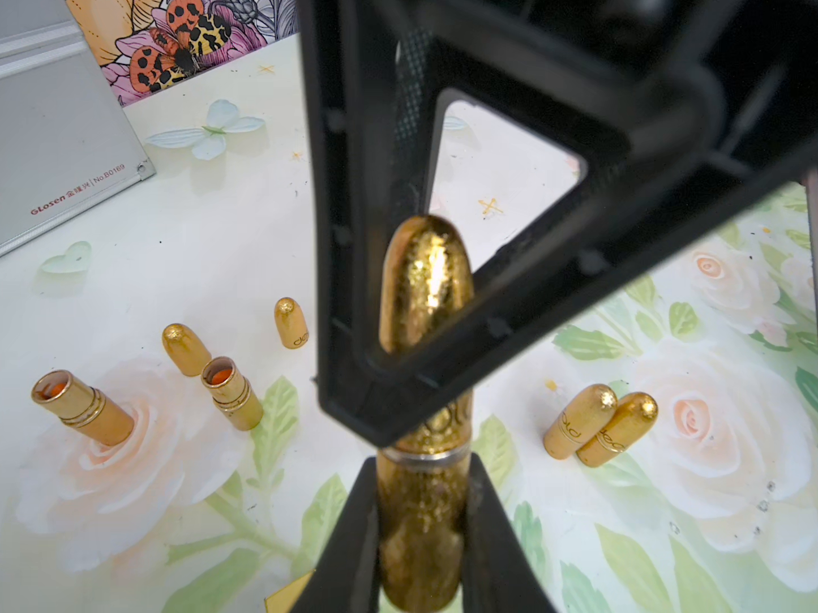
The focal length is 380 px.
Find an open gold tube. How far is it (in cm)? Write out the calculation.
Location: (81, 408)
Endpoints: (38, 380), (129, 436)
Apparent size = sqrt((129 - 38)^2 + (436 - 380)^2) = 107 px
True size ≈ 5.9 cm
Distance = focal length * true size / apparent size = 380 * 5.9 / 107 = 21.0 cm
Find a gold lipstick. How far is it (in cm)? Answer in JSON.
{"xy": [422, 499], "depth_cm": 7.8}
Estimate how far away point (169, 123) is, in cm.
44.1
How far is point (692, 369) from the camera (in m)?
0.289
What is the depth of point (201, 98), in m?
0.476
